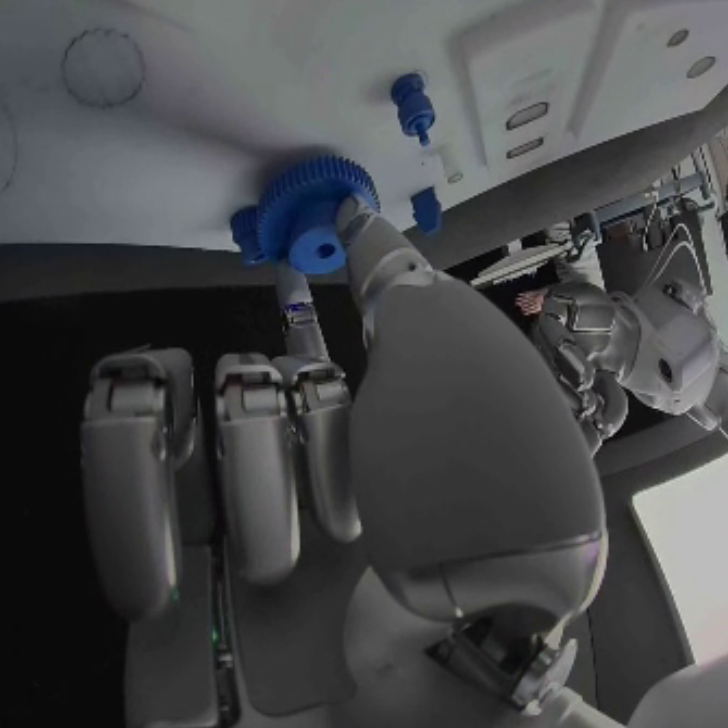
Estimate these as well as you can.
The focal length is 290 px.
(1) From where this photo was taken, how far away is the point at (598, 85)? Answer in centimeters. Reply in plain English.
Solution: Its depth is about 8.6 cm.
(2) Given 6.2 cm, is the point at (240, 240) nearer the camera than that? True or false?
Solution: false
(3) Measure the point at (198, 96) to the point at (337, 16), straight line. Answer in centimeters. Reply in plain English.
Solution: 4.4 cm
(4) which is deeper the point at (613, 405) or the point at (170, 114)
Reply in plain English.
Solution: Probably the point at (613, 405).
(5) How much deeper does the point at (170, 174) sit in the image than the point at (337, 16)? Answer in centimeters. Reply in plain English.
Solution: The point at (170, 174) is 3.4 cm farther back.
